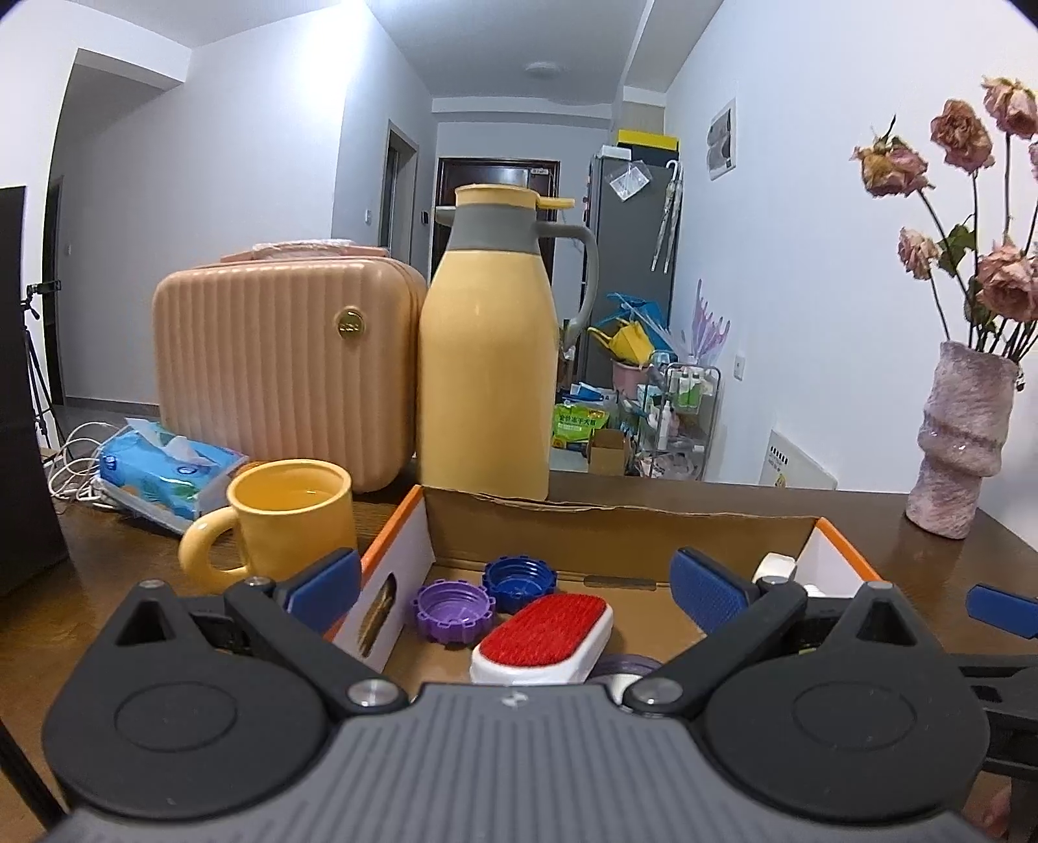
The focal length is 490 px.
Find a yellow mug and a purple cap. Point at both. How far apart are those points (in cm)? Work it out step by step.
Yellow mug: pixel (286, 522), depth ~ 29.2 cm
Purple cap: pixel (453, 608), depth ~ 30.8 cm
Difference across the image ~ 12.4 cm
Depth difference = 30.8 - 29.2 = 1.6 cm
Distance = sqrt(difference across the image**2 + depth difference**2) = sqrt(12.4**2 + 1.6**2) = 12.5 cm
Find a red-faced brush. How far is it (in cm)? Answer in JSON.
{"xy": [543, 636], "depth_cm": 23.3}
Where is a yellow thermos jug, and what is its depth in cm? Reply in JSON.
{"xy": [487, 364], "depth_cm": 42.9}
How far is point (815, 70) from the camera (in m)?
0.957
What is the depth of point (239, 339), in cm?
41.9
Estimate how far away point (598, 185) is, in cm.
268.2
